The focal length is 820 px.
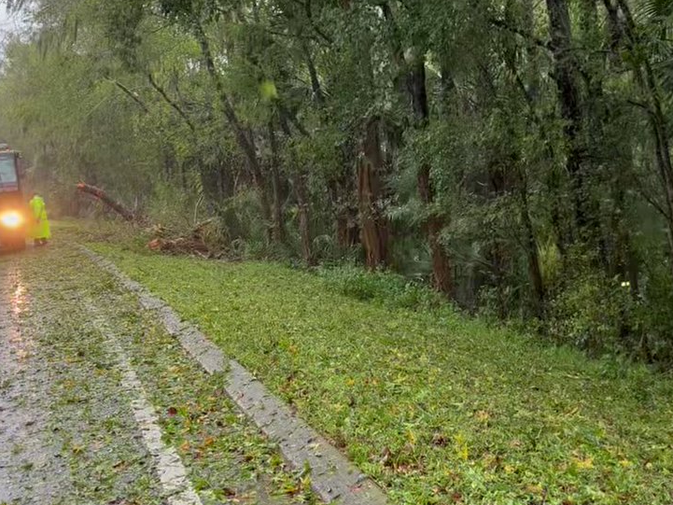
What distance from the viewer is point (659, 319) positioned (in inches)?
473

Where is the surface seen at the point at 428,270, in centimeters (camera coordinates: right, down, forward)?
(201, 39, 1797)

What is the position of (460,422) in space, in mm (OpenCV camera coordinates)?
(874, 1199, 5833)

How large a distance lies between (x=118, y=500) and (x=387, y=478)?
1.60 m

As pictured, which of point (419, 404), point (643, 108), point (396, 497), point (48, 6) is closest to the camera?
point (396, 497)

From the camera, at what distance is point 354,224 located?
19621 mm

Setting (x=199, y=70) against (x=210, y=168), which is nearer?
(x=199, y=70)

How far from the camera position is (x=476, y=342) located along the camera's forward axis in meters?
10.8

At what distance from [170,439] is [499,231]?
8951mm

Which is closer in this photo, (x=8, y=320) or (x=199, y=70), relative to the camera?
(x=8, y=320)

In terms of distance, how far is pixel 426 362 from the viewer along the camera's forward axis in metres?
8.34

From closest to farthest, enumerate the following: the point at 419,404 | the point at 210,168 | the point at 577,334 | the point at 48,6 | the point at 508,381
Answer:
the point at 419,404, the point at 508,381, the point at 577,334, the point at 48,6, the point at 210,168

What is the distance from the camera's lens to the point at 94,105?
26.5 meters

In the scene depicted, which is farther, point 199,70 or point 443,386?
point 199,70

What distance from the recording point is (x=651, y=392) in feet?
30.7

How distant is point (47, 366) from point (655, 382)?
6969 mm

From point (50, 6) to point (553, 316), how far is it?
14.8m

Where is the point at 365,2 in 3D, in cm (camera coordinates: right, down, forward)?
(44, -379, 1233)

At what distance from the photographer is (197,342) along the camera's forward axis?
9126mm

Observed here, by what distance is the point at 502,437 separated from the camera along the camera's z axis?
5.55 m

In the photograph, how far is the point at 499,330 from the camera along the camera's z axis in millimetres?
12906

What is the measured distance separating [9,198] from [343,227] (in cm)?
933

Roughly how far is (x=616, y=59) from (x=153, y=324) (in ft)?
22.5
